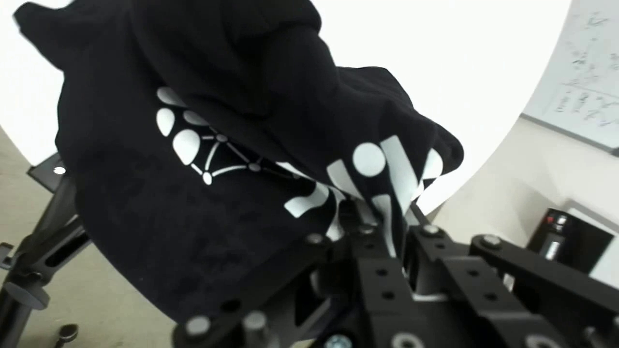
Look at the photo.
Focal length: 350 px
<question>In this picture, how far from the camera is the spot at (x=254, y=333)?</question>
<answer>Estimated at 8.7cm.</answer>
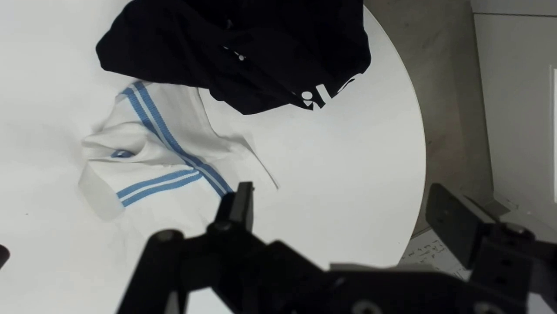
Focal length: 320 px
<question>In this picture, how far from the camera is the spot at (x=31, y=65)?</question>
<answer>Estimated at 38.9cm.</answer>
